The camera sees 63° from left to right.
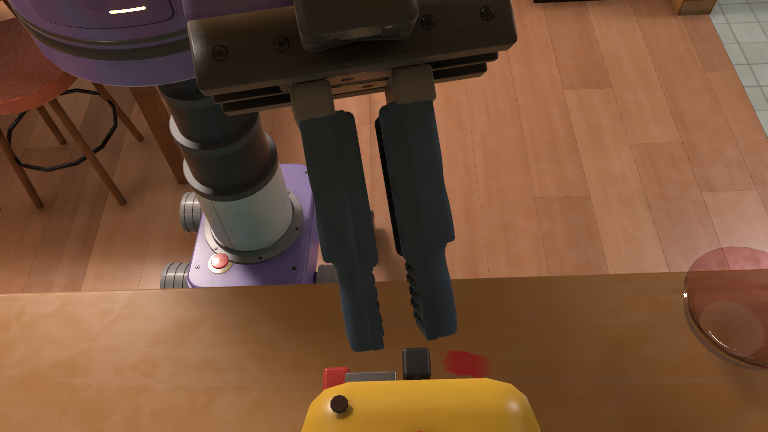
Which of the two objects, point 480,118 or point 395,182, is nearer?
point 395,182

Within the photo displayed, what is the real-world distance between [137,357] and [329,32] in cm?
52.8

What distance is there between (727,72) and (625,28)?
13.88 inches

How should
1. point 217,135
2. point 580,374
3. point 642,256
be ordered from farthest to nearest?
point 642,256 > point 217,135 > point 580,374

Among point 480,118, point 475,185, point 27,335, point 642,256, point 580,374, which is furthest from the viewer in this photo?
point 480,118

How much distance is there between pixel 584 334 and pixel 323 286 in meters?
0.259

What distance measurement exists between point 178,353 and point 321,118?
1.573 feet

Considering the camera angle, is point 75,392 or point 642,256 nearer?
point 75,392

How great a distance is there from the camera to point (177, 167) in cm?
175.7

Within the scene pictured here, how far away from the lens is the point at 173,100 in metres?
0.895

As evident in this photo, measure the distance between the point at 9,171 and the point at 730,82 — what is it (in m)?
2.224

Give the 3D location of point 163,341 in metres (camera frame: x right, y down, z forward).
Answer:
(-0.215, 0.122, 0.613)

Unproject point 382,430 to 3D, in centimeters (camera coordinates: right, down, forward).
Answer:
(-0.1, 7.9, 23.1)

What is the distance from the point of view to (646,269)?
5.255 ft

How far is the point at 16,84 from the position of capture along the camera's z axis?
143.4 cm

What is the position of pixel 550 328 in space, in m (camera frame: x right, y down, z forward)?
(0.160, 0.108, 0.603)

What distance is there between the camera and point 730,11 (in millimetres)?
2151

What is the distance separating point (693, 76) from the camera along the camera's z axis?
1.983 metres

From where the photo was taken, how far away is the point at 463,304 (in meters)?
0.621

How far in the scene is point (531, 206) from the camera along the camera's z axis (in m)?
1.727

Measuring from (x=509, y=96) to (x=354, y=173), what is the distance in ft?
6.089

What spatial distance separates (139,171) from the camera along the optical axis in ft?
6.099

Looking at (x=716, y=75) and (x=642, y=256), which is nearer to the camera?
(x=642, y=256)
